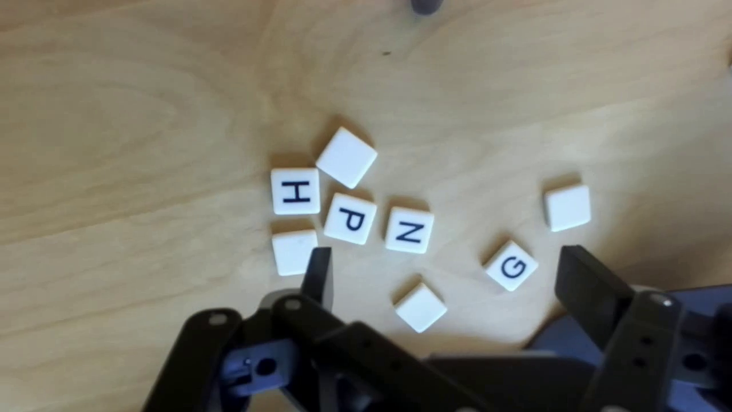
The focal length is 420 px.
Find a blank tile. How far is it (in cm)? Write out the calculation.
Pixel: (420, 308)
Edges: (406, 322), (435, 294)
Apparent span = √((435 − 406)² + (322 − 294)²) = 40 px
True span ≈ 1.9 cm
Distance from the camera = focal length × true span / apparent span = 420 × 1.9 / 40 = 19.9 cm
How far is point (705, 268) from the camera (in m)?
0.209
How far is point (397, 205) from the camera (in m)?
0.180
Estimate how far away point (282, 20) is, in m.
0.152
